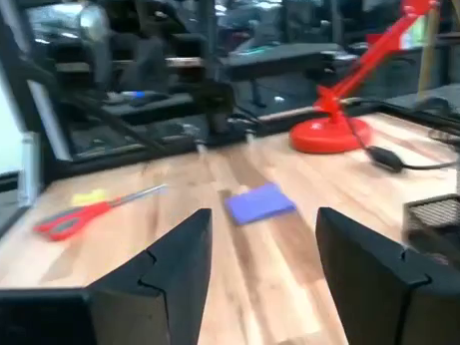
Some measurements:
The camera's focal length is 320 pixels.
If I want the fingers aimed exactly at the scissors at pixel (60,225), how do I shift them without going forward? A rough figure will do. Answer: left: 26 centimetres, down: 18 centimetres
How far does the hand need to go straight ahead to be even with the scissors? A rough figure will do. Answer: 29 centimetres
